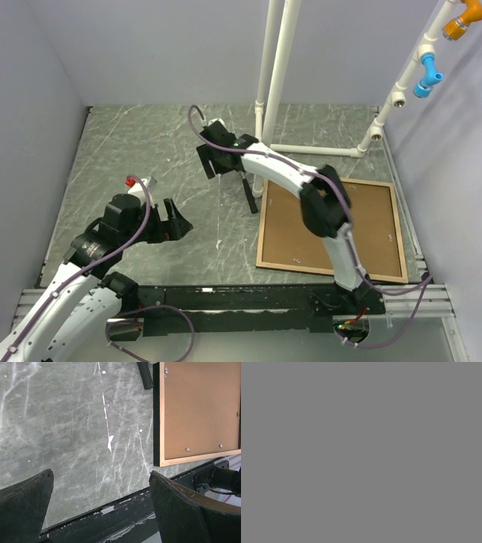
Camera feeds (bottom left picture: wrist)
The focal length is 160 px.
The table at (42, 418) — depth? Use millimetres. 249 millimetres
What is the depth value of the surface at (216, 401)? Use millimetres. 518 millimetres
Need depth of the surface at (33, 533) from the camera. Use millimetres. 104 millimetres
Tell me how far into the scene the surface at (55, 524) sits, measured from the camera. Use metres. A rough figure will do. 0.27 metres
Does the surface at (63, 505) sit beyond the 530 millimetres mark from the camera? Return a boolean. False
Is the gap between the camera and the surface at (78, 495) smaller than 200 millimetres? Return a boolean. False
